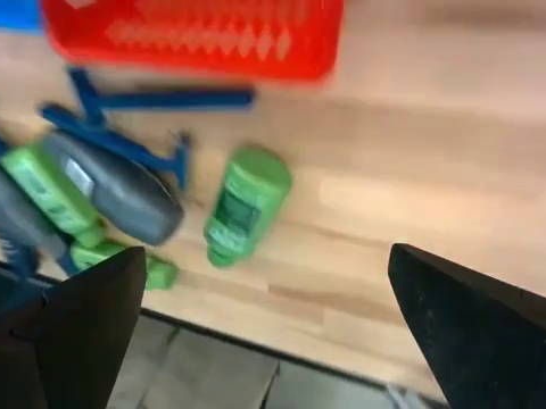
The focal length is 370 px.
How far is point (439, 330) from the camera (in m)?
0.09
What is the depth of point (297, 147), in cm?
20.7
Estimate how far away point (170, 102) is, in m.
0.20
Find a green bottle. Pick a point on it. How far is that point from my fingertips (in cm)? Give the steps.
Where the fingertips would meet: at (278, 267), depth ≈ 10.9 cm
Green bottle: at (257, 177), depth ≈ 20.4 cm
Forward = object depth - fingertip depth = 20.4 - 10.9 = 9.5 cm
Right of the fingertips ≈ -0.2 cm
Down from the fingertips ≈ -3.3 cm
Distance = √(forward² + right² + down²) = √(9.5² + (-0.2)² + (-3.3)²) = 10.1 cm
